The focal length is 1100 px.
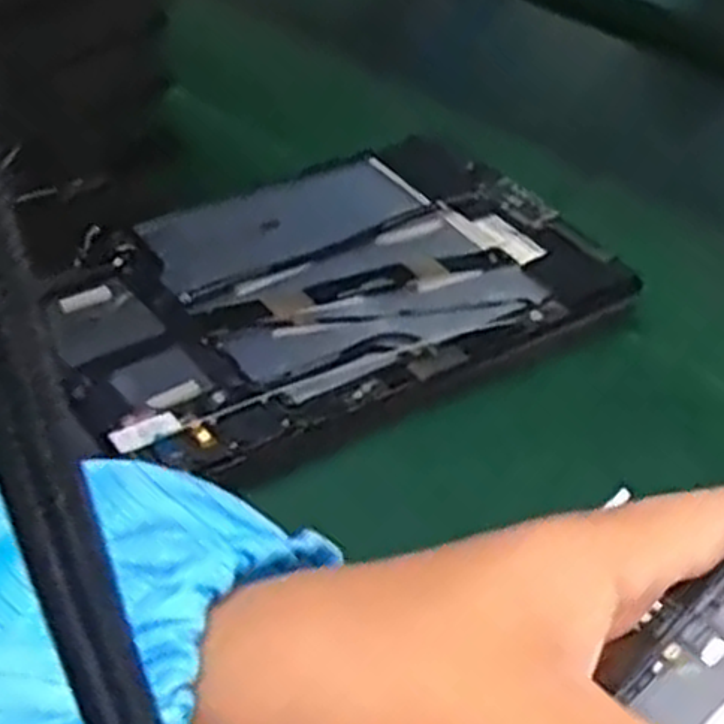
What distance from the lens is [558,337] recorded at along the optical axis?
45.1 cm

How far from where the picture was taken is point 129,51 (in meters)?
0.489

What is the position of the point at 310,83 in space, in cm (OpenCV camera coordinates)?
(-2.6, -14.3, 56.8)

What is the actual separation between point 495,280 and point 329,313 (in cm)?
7.7

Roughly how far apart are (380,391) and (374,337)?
3.1 cm

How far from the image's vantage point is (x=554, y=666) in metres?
0.175

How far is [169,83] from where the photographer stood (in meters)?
0.514

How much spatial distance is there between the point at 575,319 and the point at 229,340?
144 mm

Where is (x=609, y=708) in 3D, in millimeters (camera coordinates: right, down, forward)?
(39, 55, 171)

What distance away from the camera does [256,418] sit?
1.303 feet

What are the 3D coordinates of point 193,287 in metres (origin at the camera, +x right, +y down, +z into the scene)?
(-0.069, -0.030, 0.453)

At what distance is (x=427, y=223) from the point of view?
503 mm

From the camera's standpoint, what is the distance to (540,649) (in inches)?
6.92

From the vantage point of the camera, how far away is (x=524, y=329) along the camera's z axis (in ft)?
1.465

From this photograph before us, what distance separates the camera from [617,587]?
18.6 centimetres
